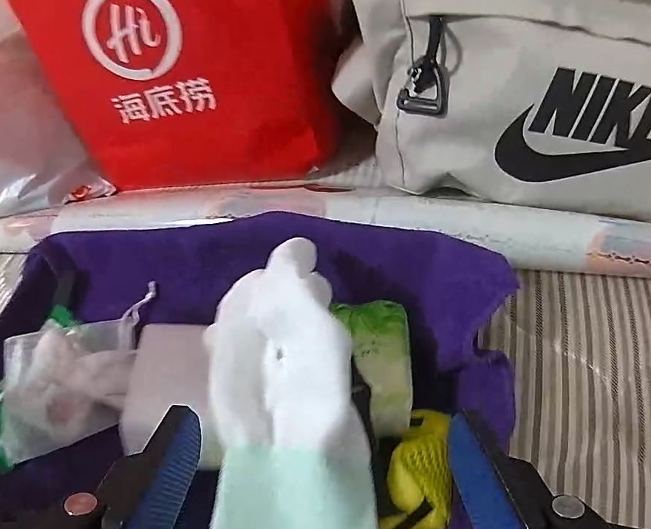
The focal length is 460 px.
From the viewpoint of this photo, the spot at column 121, row 346 is 27.2 centimeters away.
From the viewpoint of this photo, the spot at column 486, row 151 is 26.0 centimeters away.
From the viewpoint of this photo, the spot at column 181, row 0 is 25.6 centimeters away.
From the viewpoint of this photo, the spot at column 61, row 491 is 21.1 centimeters away.
From the viewpoint of this photo, the spot at column 227, row 386 is 17.8 centimeters away.
From the viewpoint of this photo, the spot at column 393, row 339 is 21.7 centimeters away.
